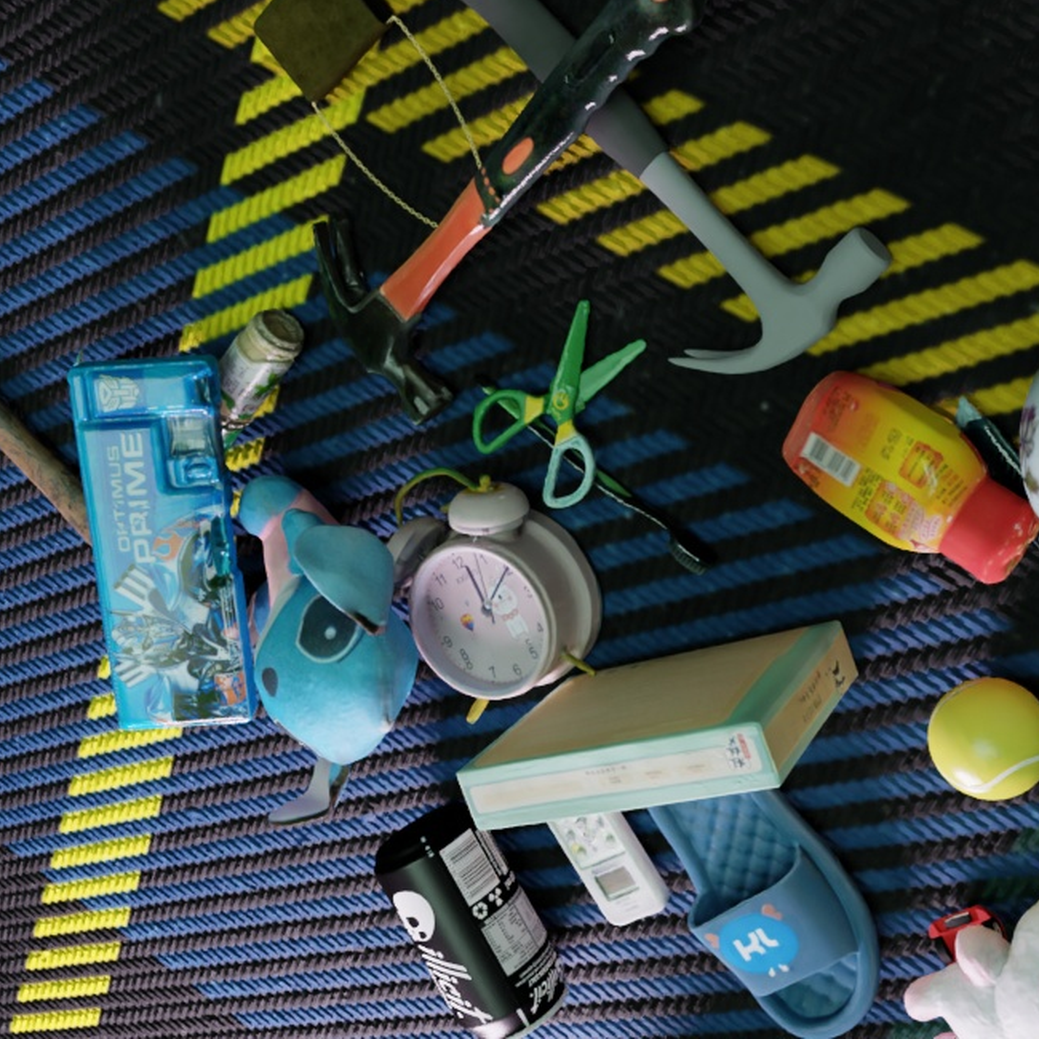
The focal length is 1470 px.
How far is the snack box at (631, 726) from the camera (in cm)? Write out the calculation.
Edges: (457, 774), (846, 693)
Physical span ≈ 22.6 cm
Span in pixels = √((846 - 457)² + (774 - 693)²) = 397 px
Depth = focal length · physical span / span in pixels = 1470 · 22.6 / 397 = 83.7 cm
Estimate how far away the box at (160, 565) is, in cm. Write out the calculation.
Edges: (141, 359), (184, 726)
Physical span ≈ 24.7 cm
Span in pixels = √((184 - 141)² + (726 - 359)²) = 370 px
Depth = focal length · physical span / span in pixels = 1470 · 24.7 / 370 = 98.1 cm
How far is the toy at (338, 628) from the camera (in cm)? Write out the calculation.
Edges: (290, 479), (321, 817)
Physical span ≈ 21.6 cm
Span in pixels = √((321 - 290)² + (817 - 479)²) = 339 px
Depth = focal length · physical span / span in pixels = 1470 · 21.6 / 339 = 93.7 cm
